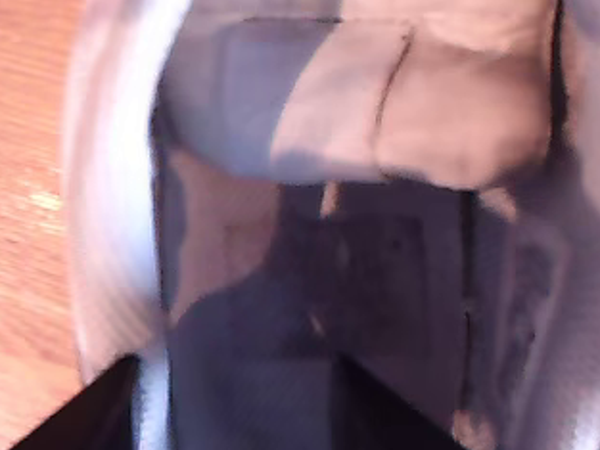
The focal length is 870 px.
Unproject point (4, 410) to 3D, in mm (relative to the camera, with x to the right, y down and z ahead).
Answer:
(-74, 47, 215)

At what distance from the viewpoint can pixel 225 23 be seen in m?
0.153

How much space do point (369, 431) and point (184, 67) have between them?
76 millimetres

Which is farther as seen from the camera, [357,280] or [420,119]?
[357,280]

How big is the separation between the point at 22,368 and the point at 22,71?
7.3 cm

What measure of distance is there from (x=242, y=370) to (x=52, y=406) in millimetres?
61

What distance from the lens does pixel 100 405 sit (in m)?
0.111

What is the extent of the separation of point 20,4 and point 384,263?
0.103 meters

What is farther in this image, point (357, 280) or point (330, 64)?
point (357, 280)

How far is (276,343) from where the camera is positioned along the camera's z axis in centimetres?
18.1

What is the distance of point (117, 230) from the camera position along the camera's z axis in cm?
12.4

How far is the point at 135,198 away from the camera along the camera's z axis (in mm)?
125

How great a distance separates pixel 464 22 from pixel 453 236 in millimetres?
46

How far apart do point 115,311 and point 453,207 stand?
76 mm

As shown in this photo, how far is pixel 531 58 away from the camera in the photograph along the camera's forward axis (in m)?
0.143

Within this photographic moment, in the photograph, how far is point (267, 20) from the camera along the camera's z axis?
15.3 cm

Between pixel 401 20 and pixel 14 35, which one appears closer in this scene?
pixel 401 20

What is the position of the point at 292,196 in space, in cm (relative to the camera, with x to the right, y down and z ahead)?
(-0.2, -0.6, 18.0)

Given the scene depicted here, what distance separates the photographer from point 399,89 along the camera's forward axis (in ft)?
0.483

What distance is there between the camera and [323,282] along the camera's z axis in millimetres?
180

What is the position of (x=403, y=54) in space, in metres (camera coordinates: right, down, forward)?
(0.017, -0.029, 0.148)
